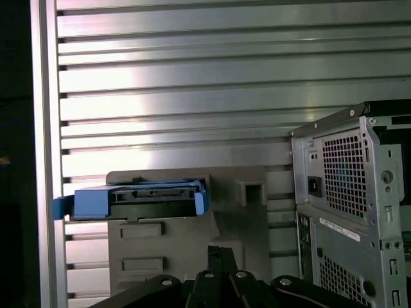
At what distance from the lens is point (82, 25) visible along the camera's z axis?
358mm

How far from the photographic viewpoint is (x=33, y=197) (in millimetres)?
1135

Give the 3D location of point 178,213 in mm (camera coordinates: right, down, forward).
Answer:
(-21, 44, 196)

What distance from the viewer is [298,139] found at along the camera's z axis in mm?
346

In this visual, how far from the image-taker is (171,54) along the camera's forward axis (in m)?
0.358

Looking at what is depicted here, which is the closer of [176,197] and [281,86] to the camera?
[176,197]

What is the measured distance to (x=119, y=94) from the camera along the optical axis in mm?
356

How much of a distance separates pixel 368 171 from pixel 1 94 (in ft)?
4.827

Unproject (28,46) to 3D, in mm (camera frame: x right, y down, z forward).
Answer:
(-824, -515, 1167)

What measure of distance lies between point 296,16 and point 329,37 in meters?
0.056

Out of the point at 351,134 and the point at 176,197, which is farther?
the point at 351,134

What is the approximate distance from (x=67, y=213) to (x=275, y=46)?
1.092 feet

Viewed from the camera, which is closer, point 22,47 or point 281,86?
point 281,86

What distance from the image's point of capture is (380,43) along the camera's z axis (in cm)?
36.4

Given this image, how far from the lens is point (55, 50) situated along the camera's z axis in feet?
1.167

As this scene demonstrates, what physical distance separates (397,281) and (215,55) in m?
0.319

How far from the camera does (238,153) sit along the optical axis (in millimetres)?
354

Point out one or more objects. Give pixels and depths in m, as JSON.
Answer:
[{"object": "disk", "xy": [138, 196], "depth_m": 0.198}]
